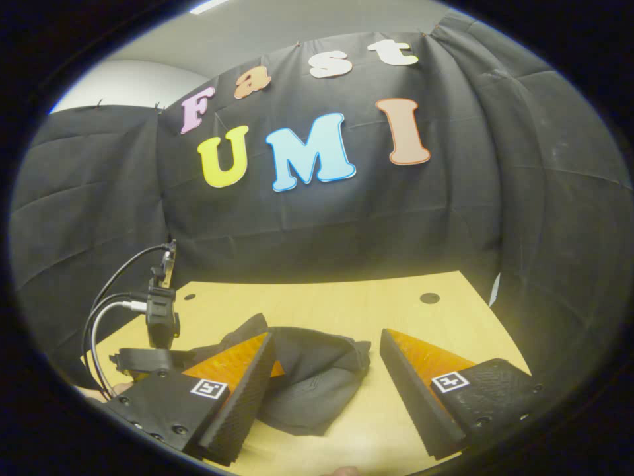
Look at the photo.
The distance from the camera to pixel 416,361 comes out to 8.9 cm.
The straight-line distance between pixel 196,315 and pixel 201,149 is 90.5 cm.
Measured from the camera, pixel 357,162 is 69.9 cm away.
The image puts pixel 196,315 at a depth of 59.5 cm.
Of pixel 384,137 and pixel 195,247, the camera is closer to pixel 384,137.
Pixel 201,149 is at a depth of 90.7 cm.
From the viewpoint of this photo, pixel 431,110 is 57.4 cm away.
